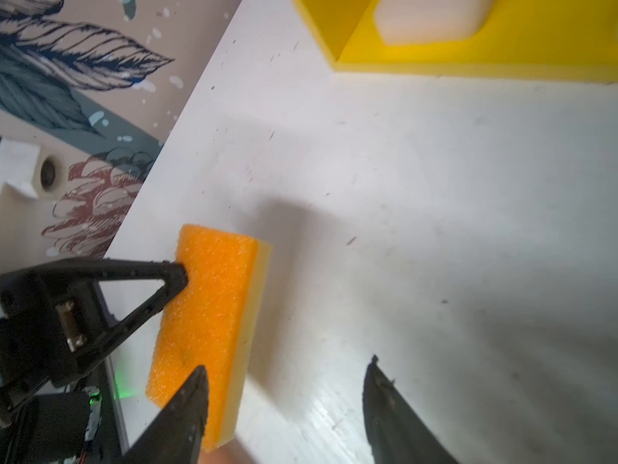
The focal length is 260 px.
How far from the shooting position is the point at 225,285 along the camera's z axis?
0.156 meters

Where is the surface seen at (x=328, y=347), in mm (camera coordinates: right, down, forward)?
(12, 73, 180)

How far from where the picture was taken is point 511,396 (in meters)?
0.128

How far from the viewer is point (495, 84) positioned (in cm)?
17.5

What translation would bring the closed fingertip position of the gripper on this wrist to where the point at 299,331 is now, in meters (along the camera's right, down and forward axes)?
(0.002, 0.020, 0.100)

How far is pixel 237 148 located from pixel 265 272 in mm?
205

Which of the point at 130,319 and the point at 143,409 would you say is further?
the point at 143,409

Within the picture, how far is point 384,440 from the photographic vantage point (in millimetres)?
79

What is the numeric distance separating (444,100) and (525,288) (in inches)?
4.88

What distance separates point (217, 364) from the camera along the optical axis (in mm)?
150

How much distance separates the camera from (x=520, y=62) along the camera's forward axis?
16.0 centimetres

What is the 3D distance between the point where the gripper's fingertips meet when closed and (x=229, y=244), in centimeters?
8.7

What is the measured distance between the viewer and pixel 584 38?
147 mm

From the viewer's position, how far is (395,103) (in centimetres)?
21.1

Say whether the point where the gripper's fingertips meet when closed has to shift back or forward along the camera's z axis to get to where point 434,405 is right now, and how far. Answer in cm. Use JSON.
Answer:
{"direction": "forward", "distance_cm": 4.7}

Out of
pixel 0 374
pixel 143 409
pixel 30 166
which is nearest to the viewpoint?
pixel 0 374

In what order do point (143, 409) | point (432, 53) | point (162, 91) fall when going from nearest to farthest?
1. point (432, 53)
2. point (143, 409)
3. point (162, 91)

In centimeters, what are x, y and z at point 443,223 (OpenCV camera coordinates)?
(8.0, -0.5, 16.6)

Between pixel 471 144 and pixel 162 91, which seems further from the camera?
pixel 162 91

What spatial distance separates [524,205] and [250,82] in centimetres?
33.5

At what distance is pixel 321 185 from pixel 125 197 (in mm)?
482

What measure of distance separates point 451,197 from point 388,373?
0.105m

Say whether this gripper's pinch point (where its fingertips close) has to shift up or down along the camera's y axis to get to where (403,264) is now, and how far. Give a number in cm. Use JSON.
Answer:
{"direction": "up", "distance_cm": 3.0}

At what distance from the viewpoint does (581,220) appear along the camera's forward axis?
0.441 ft

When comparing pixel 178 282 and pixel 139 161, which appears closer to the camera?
pixel 178 282

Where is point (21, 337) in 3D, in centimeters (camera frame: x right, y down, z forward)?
(-15.1, 5.2, 12.4)

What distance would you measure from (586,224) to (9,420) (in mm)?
286
